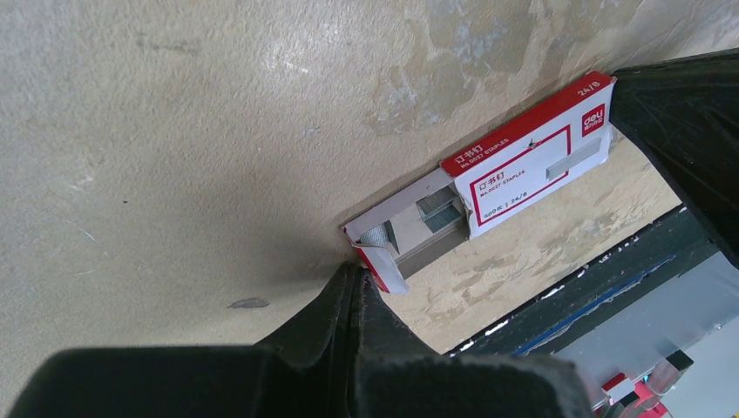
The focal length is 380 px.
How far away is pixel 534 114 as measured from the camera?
0.135m

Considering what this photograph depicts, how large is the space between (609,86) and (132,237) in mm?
163

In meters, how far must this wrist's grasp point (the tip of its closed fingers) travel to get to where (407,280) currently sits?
0.035

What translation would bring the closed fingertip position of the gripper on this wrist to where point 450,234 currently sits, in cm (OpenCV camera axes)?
(3.8, -1.5, 0.1)

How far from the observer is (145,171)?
0.093 m

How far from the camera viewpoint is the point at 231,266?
0.124m

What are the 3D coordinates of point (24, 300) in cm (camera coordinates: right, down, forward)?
(-9.5, 2.4, 10.0)

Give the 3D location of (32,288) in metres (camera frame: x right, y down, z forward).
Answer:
(-0.092, 0.020, 0.099)

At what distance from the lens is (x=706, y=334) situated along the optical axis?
2.184ft

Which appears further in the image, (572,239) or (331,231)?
(572,239)

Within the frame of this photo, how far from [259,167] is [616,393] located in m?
0.646

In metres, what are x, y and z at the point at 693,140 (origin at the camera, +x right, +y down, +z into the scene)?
(0.104, -0.023, 0.121)

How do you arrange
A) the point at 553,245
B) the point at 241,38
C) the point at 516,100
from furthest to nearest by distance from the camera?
the point at 553,245
the point at 516,100
the point at 241,38

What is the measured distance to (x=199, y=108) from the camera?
0.089 m

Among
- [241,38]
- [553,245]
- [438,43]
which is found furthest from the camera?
[553,245]

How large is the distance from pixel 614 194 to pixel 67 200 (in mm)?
242

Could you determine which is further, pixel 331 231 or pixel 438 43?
pixel 331 231

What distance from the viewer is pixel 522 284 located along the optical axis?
0.755ft

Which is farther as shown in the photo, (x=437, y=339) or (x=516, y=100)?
(x=437, y=339)

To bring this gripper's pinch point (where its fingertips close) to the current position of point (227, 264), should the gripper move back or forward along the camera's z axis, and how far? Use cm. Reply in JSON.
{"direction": "back", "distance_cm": 2.6}

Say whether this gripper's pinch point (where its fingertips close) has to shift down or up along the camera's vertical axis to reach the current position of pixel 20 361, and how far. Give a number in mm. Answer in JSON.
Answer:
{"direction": "down", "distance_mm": 21}

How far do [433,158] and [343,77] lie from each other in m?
0.047

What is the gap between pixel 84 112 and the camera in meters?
0.080

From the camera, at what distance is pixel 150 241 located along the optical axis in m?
0.105

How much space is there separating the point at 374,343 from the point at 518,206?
0.101 meters

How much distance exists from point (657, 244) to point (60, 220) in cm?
34.6

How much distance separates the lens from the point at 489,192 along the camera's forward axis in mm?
141
